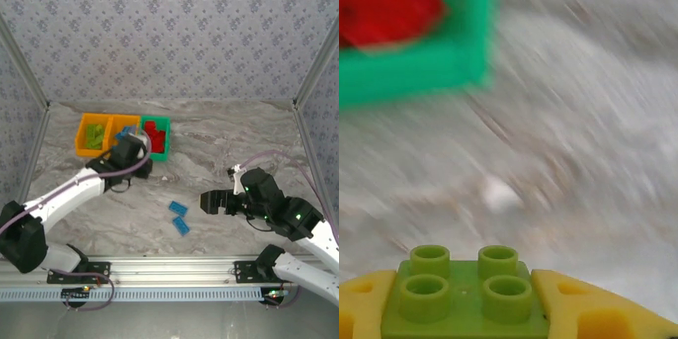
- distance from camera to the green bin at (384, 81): 20 cm
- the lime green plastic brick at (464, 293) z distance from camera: 8 cm
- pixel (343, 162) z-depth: 23 cm
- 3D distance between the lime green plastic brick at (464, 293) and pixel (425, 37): 20 cm
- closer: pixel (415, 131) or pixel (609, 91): pixel (415, 131)
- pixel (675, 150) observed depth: 29 cm
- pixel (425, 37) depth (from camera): 25 cm
